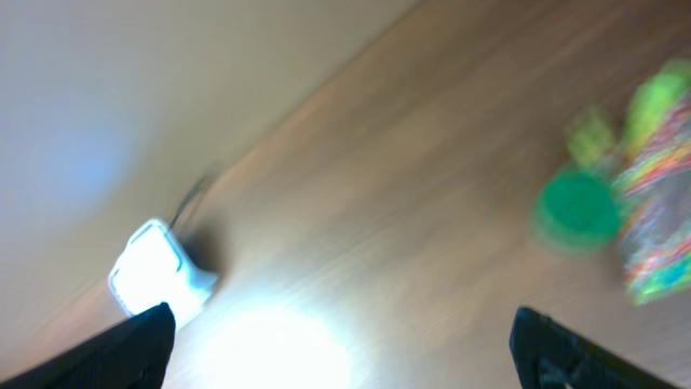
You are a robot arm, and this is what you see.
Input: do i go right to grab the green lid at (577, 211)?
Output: yes
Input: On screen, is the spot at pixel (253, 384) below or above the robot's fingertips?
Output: below
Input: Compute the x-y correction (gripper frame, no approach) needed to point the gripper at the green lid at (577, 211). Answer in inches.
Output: 9.0 inches right / 3.4 inches down
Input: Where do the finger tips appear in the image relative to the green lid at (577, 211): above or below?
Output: below
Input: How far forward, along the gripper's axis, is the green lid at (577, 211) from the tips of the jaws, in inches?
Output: 9.2 inches
